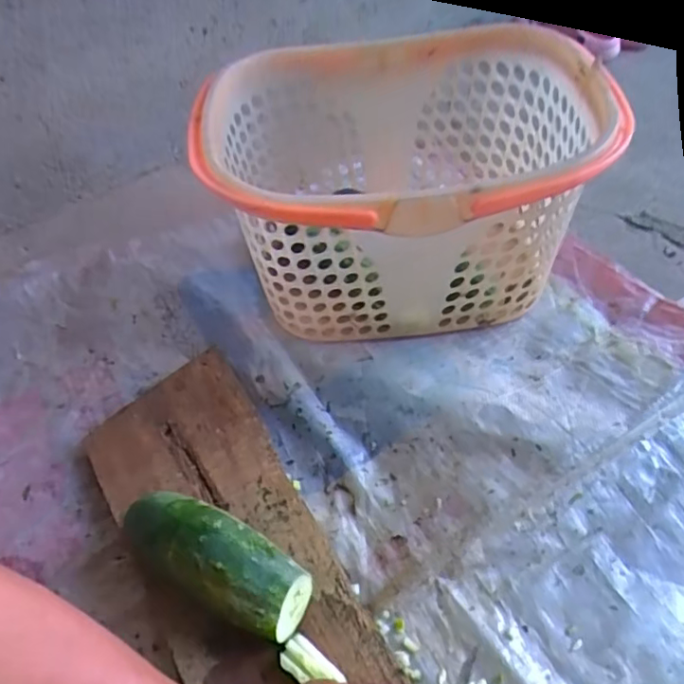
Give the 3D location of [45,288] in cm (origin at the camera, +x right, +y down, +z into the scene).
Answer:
(-37.9, -6.9, 76.7)

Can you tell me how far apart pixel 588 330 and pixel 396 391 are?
235mm

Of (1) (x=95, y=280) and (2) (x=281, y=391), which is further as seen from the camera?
(1) (x=95, y=280)

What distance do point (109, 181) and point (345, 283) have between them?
534 mm

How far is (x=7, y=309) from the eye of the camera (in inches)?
29.71

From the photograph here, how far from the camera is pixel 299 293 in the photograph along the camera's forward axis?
63.5 cm

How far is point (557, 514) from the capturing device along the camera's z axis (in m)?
0.532

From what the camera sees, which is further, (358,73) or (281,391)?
(358,73)

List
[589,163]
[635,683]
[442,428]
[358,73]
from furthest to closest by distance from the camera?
[358,73], [442,428], [589,163], [635,683]

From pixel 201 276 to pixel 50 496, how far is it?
309 millimetres

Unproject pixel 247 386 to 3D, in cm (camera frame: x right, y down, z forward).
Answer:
(-10.2, 4.8, 64.9)

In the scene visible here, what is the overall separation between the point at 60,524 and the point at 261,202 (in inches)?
14.22

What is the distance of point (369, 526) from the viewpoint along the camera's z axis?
1.815 feet

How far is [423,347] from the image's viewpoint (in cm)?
68.7

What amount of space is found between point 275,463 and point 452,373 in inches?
8.29

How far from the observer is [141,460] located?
23.09 inches

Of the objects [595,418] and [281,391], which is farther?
[281,391]

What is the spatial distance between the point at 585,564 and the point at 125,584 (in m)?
0.402

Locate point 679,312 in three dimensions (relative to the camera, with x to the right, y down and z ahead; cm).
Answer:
(36.6, -3.2, 64.9)

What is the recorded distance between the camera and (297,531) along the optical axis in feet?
1.738

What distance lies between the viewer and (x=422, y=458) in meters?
0.576

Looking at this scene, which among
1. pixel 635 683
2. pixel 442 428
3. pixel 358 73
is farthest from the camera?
pixel 358 73

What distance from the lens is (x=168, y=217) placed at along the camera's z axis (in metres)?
0.876
